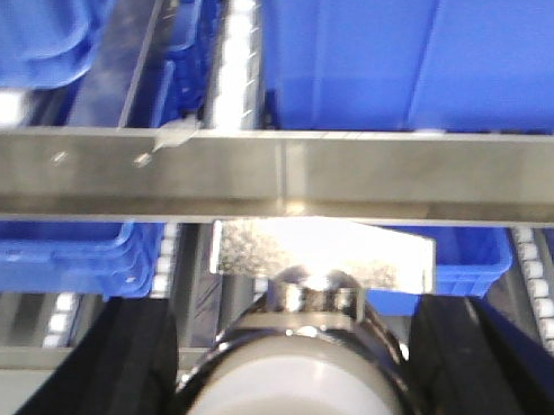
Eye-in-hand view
I want to know how far the spot at pixel (450, 339) is from the camera. Report lengths in centimetres.
Around 9.6 cm.
How far does the camera sit from the spot at pixel (248, 0) in centimetres?
Around 47.8 cm.
What is the direct line distance between the spot at pixel (61, 140) and the spot at pixel (271, 71) in centimetres?
Around 14.6 cm.
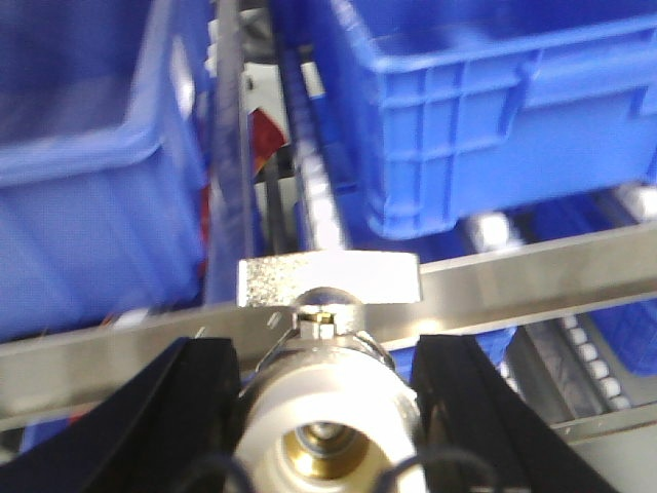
I want to know how far the spot at pixel (412, 441) is from the camera. Report lengths in centimetres.
Around 9.4 cm.
How far does the camera sit from the spot at pixel (288, 425) in centimetres?
Around 9.3 cm.
What is the direct line distance between the spot at pixel (240, 429) and the spot at pixel (412, 441) in centimetres?
Around 3.4 cm.
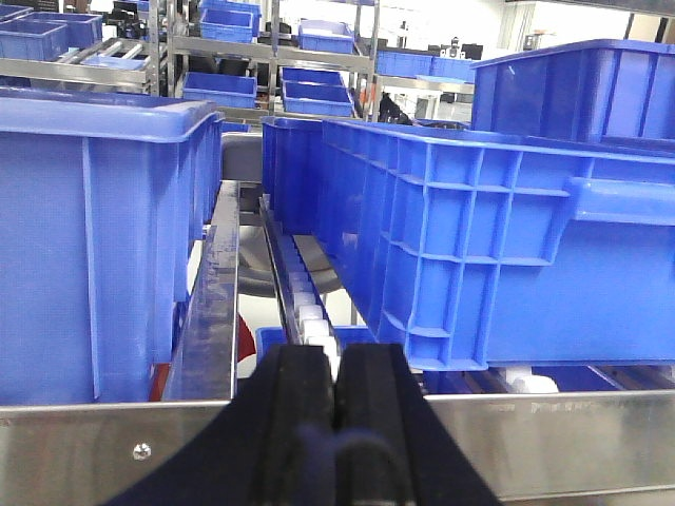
I want to know how far the spot at pixel (346, 485) is from the camera. Report lengths in centimetres.
Around 7.2 cm.
How far does the camera sit from the spot at pixel (431, 349) in centimetres?
Around 35.6 cm.
What is the direct line distance between the spot at pixel (576, 283) and the spot at pixel (658, 281) in centimetres?
Around 7.1 cm.
